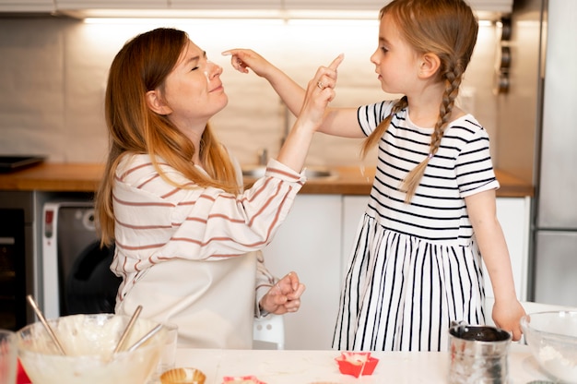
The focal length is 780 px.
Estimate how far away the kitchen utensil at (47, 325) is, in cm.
111.8
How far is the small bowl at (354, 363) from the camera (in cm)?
122.4
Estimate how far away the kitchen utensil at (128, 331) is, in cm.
112.5
